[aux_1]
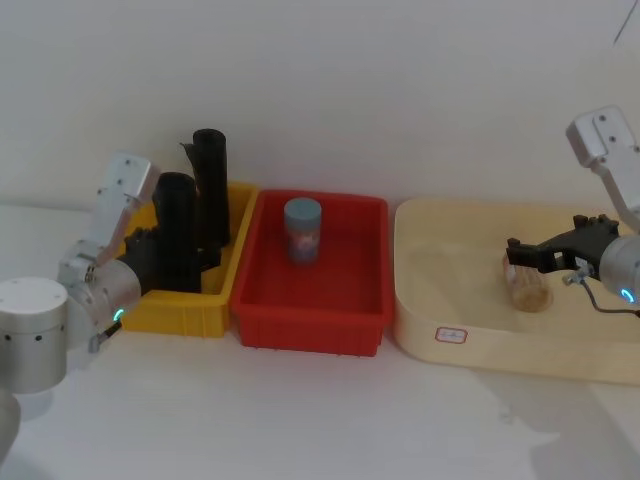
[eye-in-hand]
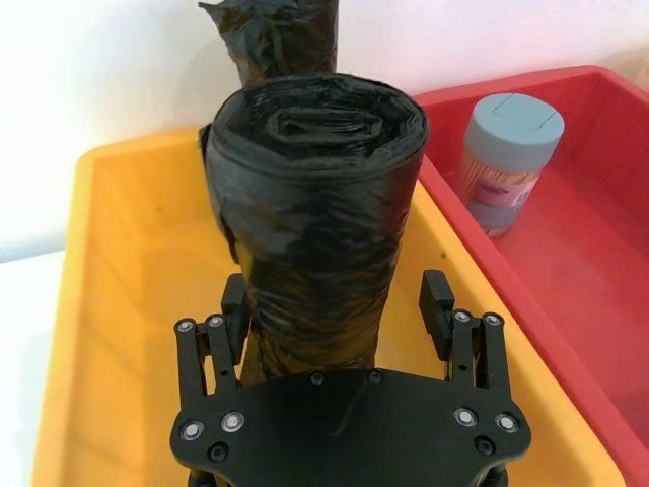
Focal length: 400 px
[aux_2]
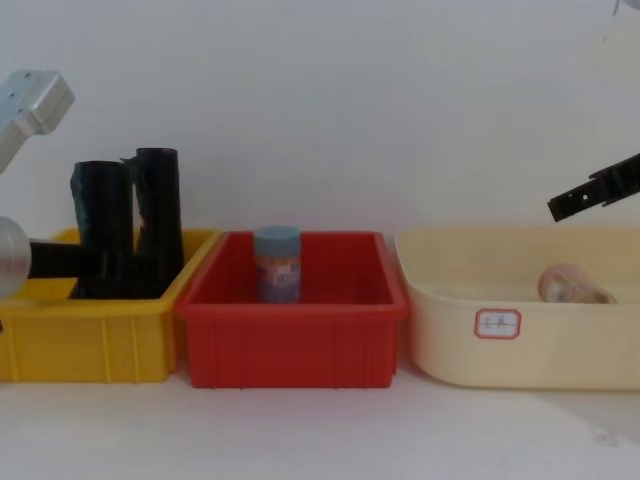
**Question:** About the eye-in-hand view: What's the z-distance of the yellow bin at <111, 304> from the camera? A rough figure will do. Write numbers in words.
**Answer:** Twenty centimetres.

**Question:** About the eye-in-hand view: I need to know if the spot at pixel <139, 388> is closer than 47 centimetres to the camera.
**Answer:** Yes.

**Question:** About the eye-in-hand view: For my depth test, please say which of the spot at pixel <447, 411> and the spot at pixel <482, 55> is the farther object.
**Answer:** The spot at pixel <482, 55>.

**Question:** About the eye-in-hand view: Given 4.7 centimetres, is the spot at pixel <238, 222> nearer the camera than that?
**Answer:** No.

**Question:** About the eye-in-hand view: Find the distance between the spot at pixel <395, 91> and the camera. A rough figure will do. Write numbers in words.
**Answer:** Ten centimetres.

